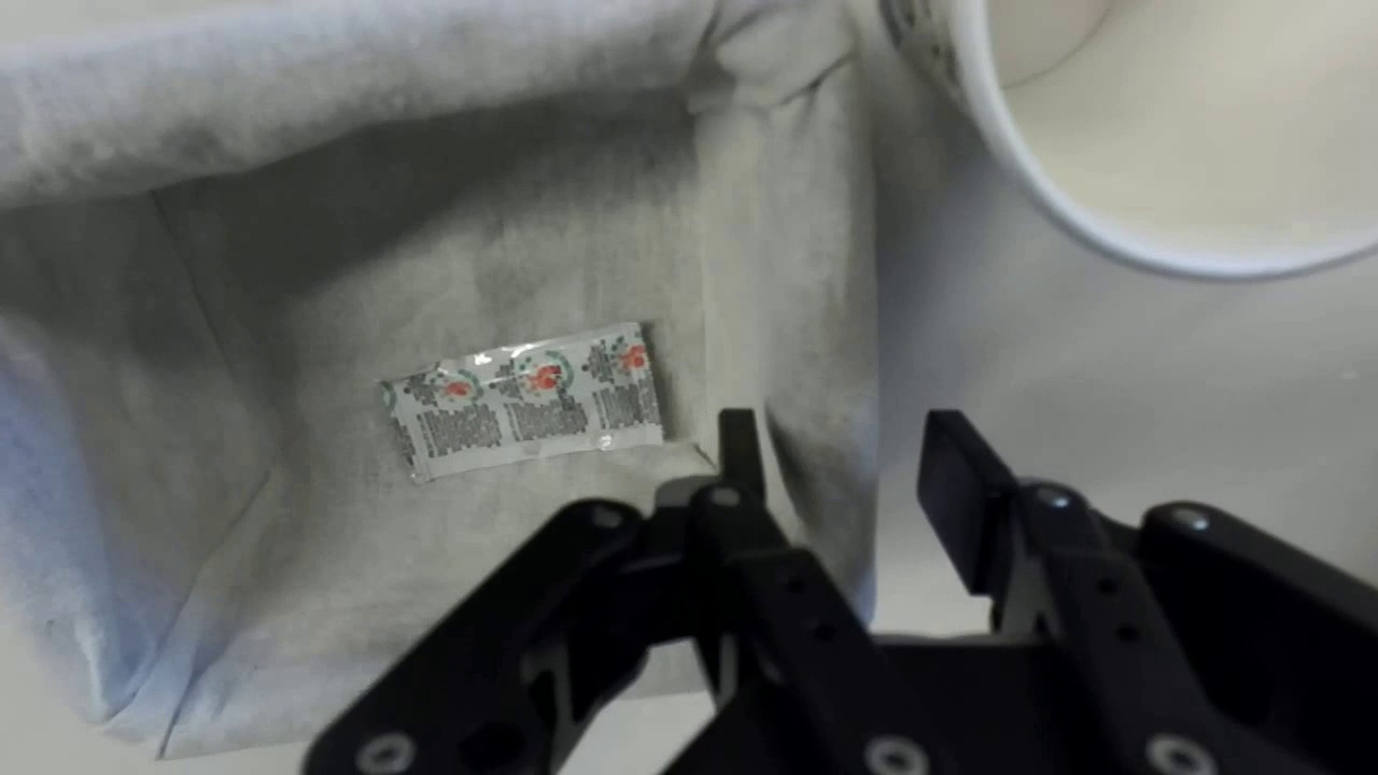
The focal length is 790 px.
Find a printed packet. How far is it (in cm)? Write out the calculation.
Position in the image: (526, 404)
Opposite edges: (396, 430), (653, 381)
Size in pixels = sqrt((653 - 396)^2 + (430 - 381)^2) = 262 px
True size ≈ 7.3 cm
Distance = focal length * true size / size in pixels = 790 * 7.3 / 262 = 22.0 cm
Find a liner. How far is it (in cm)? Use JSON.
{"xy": [816, 249], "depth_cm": 13.2}
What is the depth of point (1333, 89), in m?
0.127
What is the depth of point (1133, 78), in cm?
17.0
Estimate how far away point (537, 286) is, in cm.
20.7
